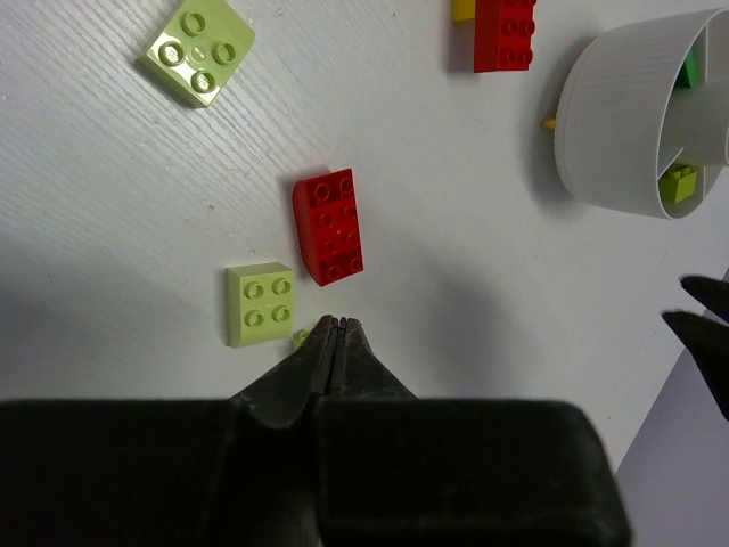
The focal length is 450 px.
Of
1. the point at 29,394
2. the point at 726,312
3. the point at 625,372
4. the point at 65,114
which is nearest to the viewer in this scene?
the point at 65,114

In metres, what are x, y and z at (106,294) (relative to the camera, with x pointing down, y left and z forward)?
(0.008, 0.120, 0.213)

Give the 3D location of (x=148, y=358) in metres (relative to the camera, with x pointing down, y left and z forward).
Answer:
(0.042, 0.109, 0.233)

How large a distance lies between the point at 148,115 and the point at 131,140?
14 millimetres

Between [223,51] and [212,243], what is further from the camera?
[212,243]

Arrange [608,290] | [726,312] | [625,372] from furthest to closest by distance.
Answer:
[625,372] > [608,290] > [726,312]

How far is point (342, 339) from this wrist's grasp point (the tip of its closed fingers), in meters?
0.030

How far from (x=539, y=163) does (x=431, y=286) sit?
149mm

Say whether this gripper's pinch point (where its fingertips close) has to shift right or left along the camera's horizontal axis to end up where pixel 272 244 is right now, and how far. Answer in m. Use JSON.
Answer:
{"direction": "left", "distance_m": 0.042}

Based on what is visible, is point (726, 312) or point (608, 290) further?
point (608, 290)

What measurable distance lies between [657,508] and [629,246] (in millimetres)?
494

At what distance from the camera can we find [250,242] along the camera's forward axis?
24.8 cm

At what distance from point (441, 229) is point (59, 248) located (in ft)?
0.786

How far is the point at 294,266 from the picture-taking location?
0.882 feet

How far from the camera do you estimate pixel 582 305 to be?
1.640ft

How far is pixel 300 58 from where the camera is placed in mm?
236

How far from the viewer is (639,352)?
0.646 metres

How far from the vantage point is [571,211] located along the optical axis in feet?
1.413

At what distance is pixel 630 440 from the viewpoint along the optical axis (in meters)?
0.738

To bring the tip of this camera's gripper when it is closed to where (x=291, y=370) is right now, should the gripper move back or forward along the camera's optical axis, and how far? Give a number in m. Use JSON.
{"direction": "back", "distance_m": 0.054}

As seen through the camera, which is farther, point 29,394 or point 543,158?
point 543,158

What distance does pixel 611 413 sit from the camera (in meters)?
0.647

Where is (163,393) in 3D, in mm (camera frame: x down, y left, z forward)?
(63, 105, 243)

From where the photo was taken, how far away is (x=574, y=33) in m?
0.361

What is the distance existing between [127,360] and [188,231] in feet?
0.240

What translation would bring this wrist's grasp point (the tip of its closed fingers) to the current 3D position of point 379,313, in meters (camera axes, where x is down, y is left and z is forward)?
(0.009, -0.022, 0.171)
